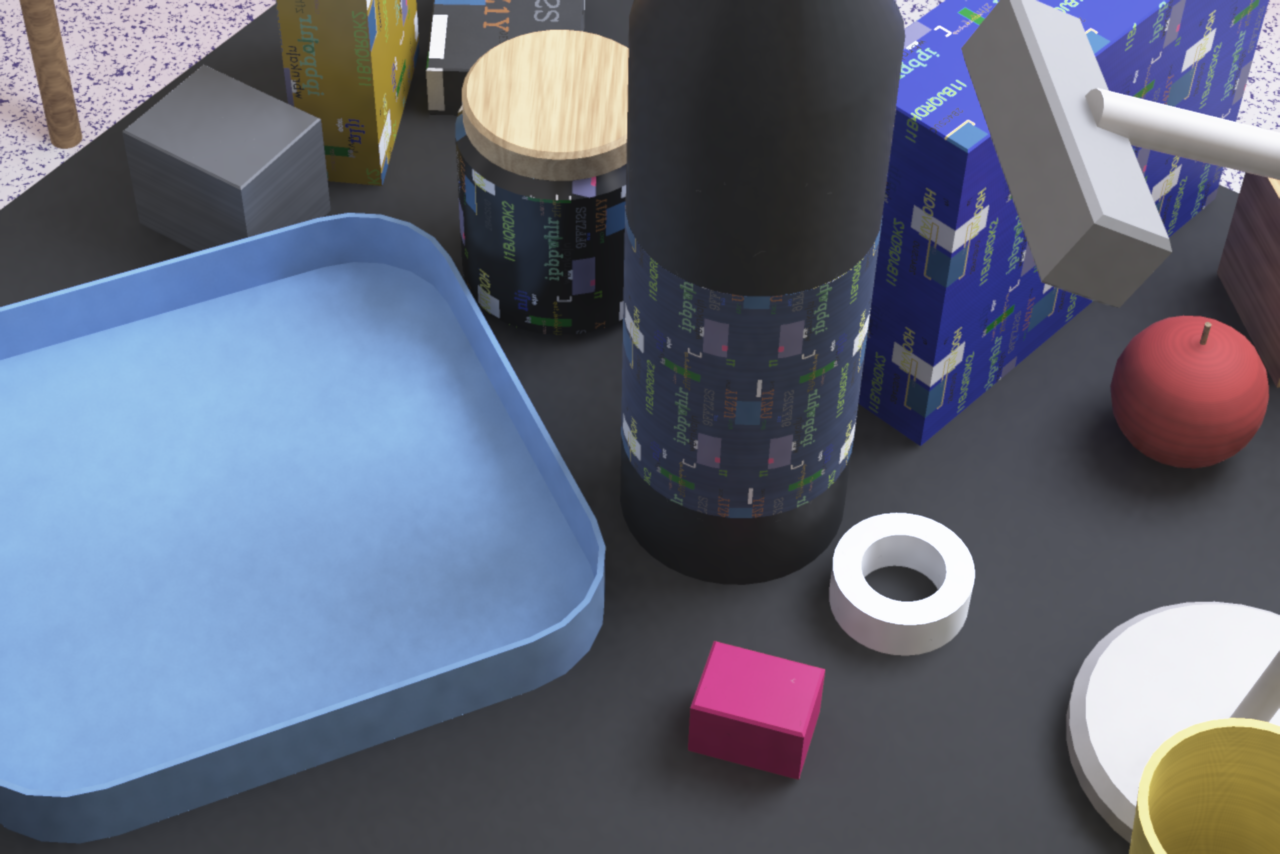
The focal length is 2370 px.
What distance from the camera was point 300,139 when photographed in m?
0.982

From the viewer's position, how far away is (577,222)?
36.49 inches

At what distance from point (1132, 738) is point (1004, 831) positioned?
0.056 m

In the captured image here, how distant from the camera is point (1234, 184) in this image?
2089 mm

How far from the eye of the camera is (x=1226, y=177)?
209.5cm

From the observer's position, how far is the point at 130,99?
7.013ft

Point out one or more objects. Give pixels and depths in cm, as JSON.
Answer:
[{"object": "jar", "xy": [545, 181], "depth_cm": 91.7}]

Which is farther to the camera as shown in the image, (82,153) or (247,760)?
(82,153)

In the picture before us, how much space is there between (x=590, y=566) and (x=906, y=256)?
16.7 centimetres

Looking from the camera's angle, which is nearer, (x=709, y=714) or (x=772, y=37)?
(x=772, y=37)

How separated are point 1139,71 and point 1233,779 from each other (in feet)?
0.962

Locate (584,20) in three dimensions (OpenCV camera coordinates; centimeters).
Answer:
(-2.6, -19.2, 111.6)

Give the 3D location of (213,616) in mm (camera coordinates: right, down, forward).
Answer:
(-158, 70, 878)

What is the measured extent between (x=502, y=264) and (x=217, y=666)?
203 mm

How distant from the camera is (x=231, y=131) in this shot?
981 mm

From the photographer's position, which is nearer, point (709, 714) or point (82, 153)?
point (709, 714)

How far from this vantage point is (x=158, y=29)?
2.204 metres

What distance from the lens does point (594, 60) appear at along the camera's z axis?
3.090ft
